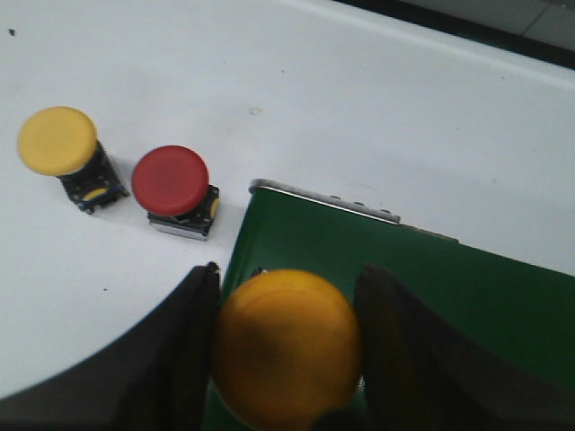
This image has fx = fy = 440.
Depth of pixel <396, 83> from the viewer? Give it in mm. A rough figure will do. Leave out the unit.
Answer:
339
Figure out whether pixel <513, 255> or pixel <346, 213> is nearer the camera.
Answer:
pixel <346, 213>
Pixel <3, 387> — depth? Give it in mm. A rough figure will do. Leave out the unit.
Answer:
253
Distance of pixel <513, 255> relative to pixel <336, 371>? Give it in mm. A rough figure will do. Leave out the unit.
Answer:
240
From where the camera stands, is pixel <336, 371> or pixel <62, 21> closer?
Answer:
pixel <336, 371>
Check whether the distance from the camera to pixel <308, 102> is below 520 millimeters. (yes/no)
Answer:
Yes
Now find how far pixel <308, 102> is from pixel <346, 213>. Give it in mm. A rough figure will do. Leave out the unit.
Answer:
127
